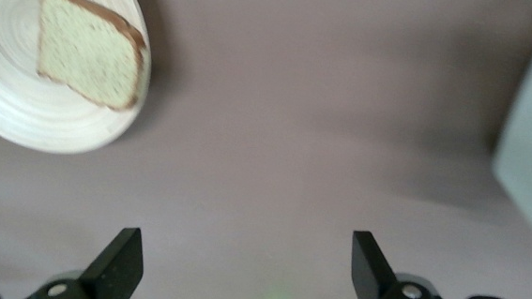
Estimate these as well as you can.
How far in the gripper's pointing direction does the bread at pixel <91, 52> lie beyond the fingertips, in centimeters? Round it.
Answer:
26 cm more.
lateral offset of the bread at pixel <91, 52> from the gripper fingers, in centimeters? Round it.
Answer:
Close to 20 cm to the left.
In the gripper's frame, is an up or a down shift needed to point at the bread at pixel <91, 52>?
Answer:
It's up.
